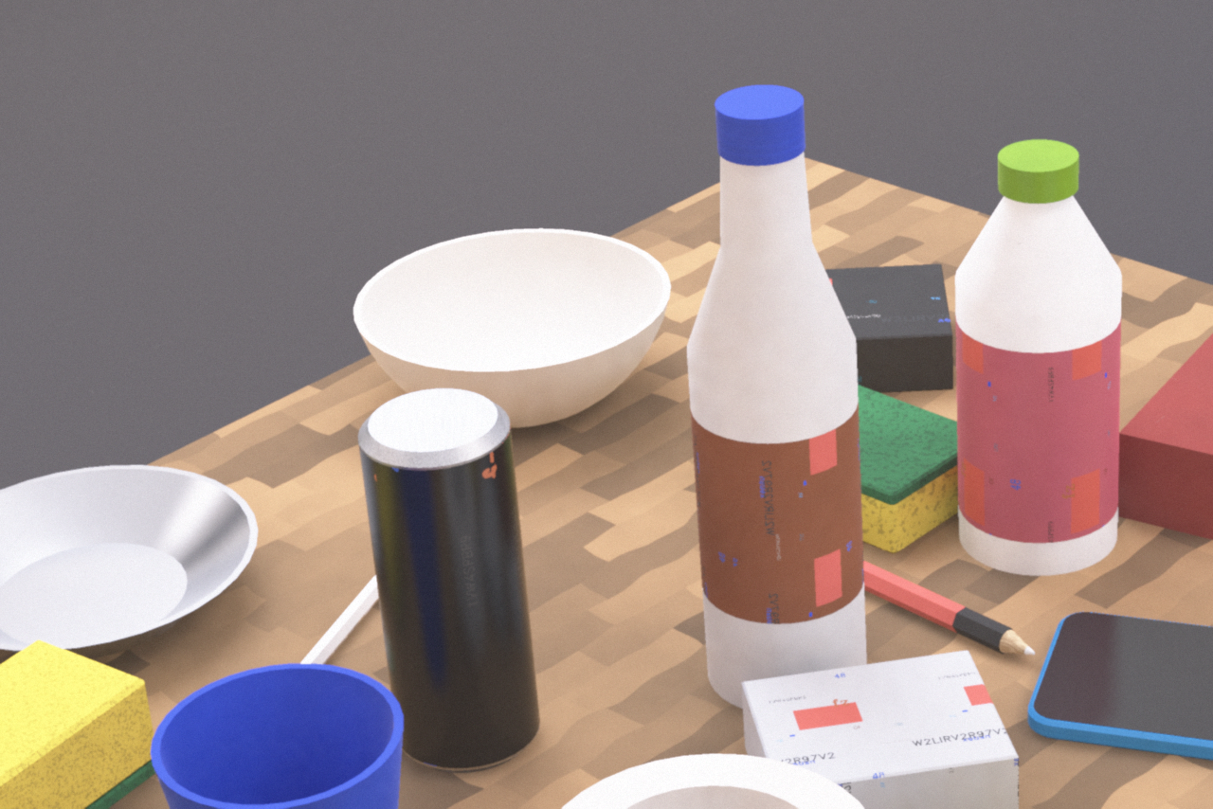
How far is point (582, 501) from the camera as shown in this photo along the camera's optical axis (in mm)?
1189

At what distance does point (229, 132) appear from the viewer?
125.72 inches

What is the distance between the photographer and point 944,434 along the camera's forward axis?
1.158 metres

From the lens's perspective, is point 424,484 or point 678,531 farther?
point 678,531

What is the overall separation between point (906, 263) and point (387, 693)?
1.674ft

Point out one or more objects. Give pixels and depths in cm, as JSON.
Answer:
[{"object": "box", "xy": [890, 732], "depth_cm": 97.7}, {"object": "bottle", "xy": [1038, 374], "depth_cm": 107.0}]

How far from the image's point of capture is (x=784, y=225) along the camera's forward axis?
0.965 m

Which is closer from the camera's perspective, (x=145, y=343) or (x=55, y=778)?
(x=55, y=778)

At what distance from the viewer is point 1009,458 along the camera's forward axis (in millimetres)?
1091

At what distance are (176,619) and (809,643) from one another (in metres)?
0.247

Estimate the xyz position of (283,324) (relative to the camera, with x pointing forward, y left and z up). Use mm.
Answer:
(2753, 314, 78)

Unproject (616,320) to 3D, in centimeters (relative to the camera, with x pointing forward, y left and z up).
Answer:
(129.2, -0.5, 3.8)

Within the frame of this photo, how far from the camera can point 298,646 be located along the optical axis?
1.106 meters

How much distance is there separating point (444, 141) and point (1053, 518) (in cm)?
208.2

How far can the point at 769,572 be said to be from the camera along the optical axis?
3.323ft

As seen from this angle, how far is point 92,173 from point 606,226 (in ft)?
2.003

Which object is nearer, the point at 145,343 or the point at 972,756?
the point at 972,756

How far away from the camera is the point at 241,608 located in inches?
44.65
